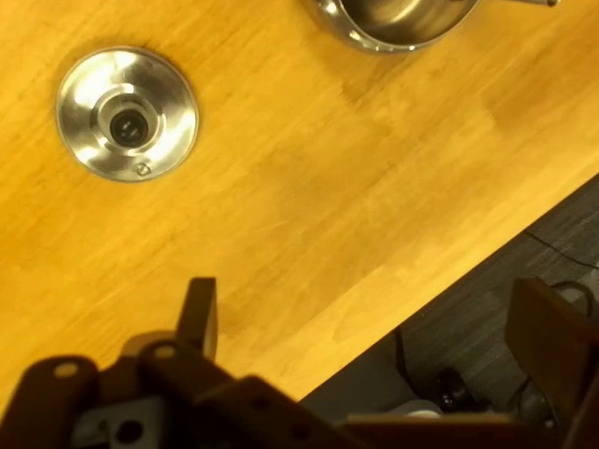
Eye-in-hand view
the lid at pixel (x=101, y=109) z-depth - 35.5 cm
the wooden table at pixel (x=271, y=213) depth - 43.8 cm
measured distance the point at (x=260, y=358) to the lid at pixel (x=101, y=109) - 26.6 cm
dist the point at (x=414, y=352) to the wooden table at pixel (x=271, y=213) - 122.0 cm
distance from camera to the point at (x=8, y=65) - 34.5 cm
camera-nearest of the point at (x=260, y=358) and the point at (x=414, y=352) - the point at (x=260, y=358)
camera-to-point at (x=486, y=342) distance - 159.2 cm
farther item, the point at (x=548, y=233) vs the point at (x=197, y=69) - the point at (x=548, y=233)
